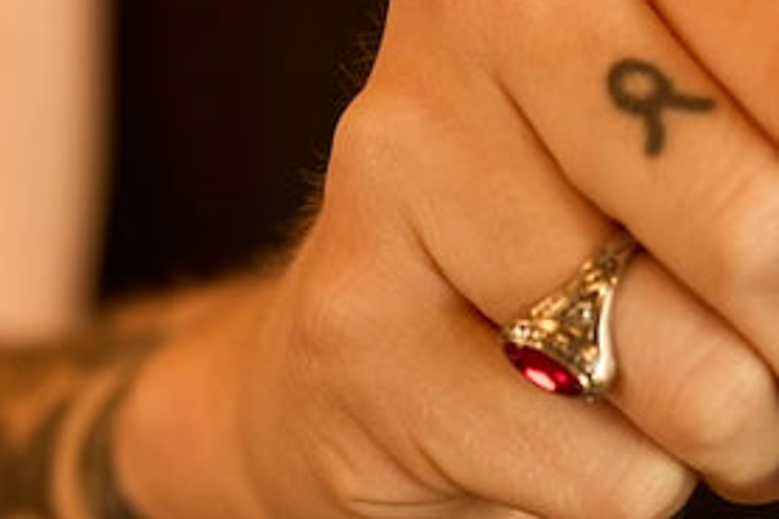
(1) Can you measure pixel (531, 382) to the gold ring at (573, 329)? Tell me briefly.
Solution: Around 0.012 m.
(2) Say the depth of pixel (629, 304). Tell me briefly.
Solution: Depth: 0.441 m.
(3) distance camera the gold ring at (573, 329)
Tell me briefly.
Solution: Roughly 0.443 m.
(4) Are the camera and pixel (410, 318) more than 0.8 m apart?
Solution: No
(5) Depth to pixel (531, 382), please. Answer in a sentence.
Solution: It's about 0.452 m away.
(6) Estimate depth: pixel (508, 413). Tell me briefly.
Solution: About 0.457 m.
